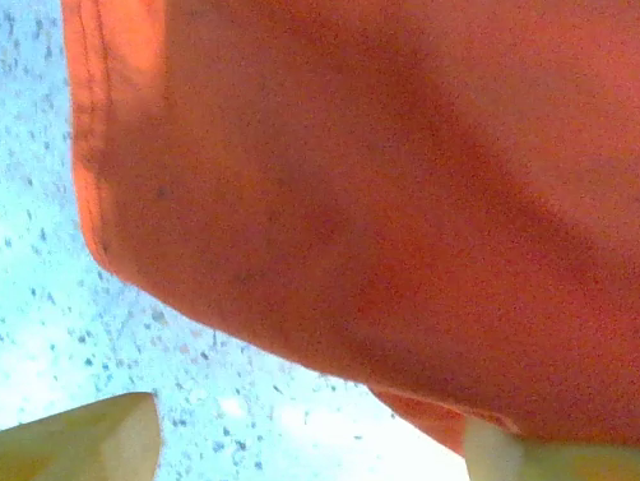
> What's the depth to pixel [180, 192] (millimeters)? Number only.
133
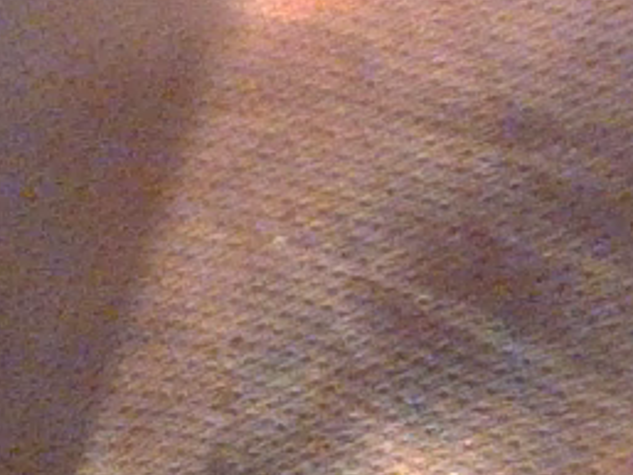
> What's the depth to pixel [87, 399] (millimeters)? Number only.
86
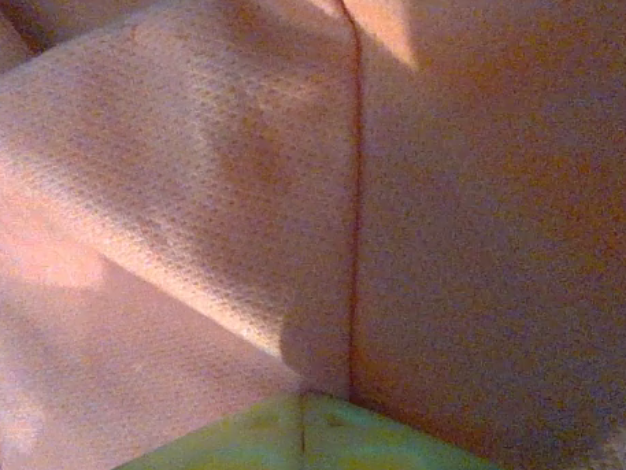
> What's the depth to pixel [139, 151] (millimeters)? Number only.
95
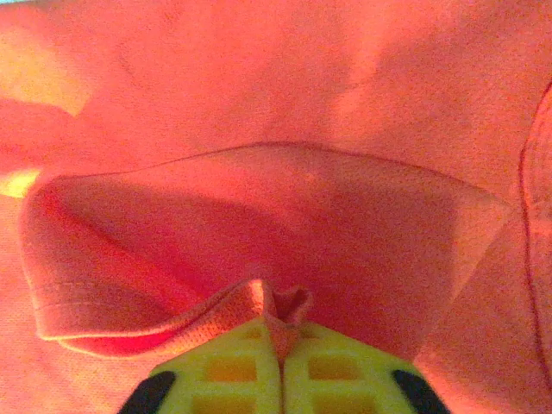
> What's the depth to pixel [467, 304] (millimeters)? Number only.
107
